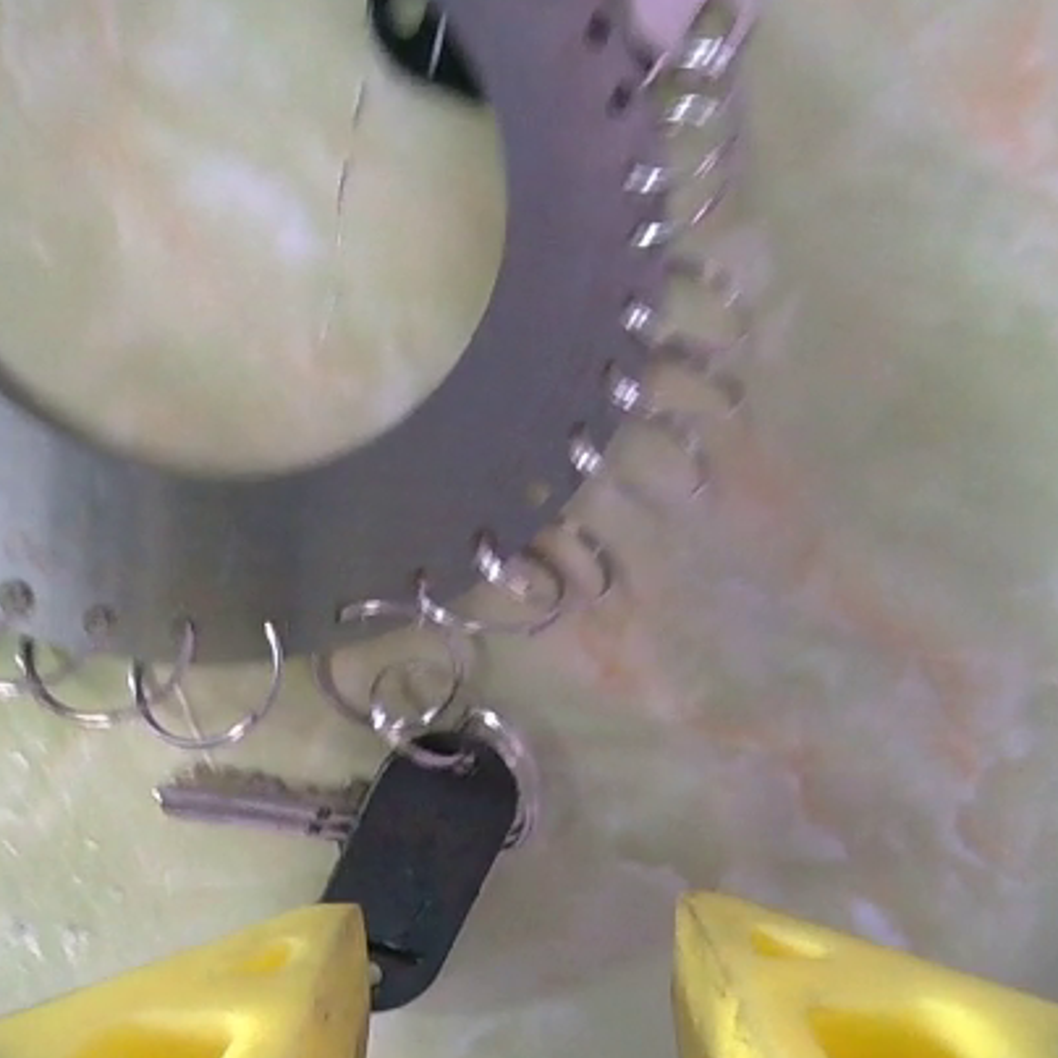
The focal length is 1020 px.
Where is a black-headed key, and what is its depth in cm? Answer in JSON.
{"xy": [425, 857], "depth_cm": 15.1}
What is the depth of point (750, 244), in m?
0.179
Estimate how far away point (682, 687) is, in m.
0.177
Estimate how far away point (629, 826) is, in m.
0.175
